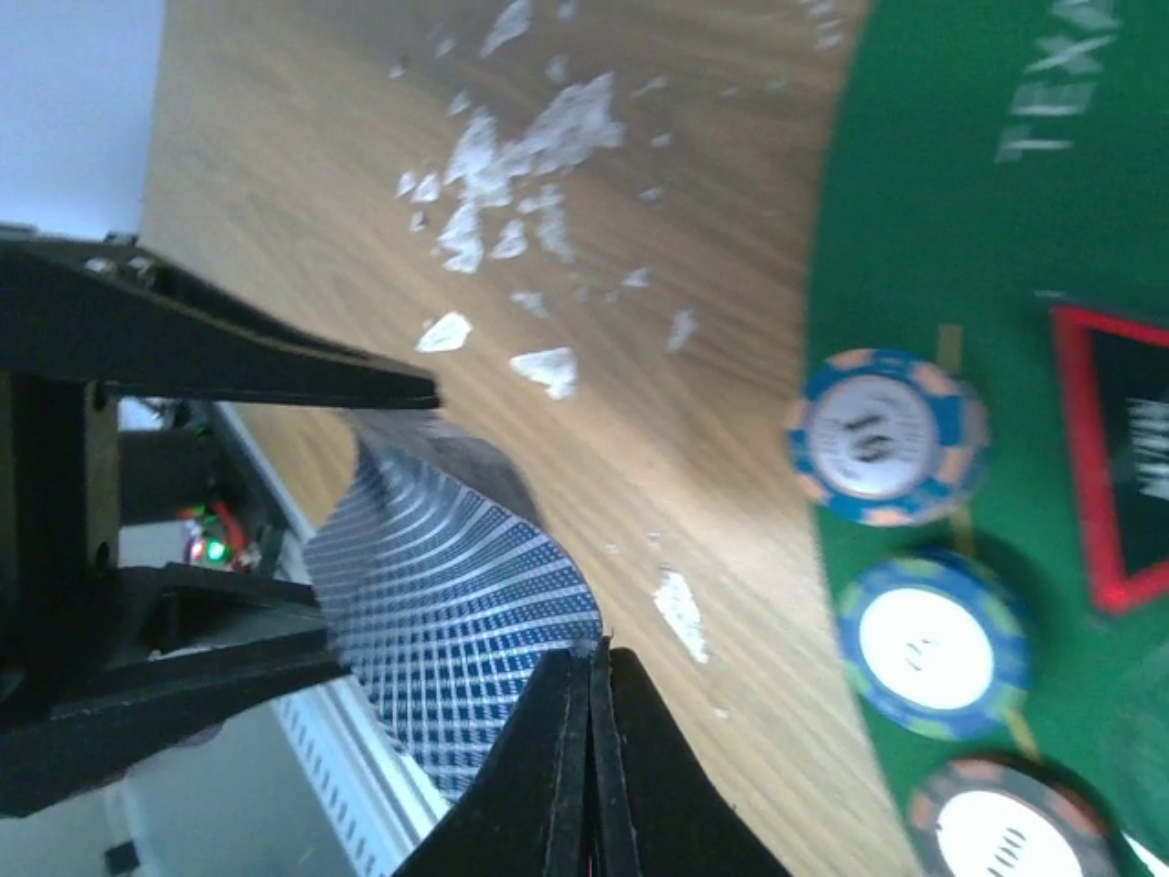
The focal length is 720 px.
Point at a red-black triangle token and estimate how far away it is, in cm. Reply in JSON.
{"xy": [1115, 357], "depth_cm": 13.4}
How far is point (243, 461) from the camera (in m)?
0.449
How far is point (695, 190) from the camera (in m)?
0.212
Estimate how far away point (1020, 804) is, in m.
0.151
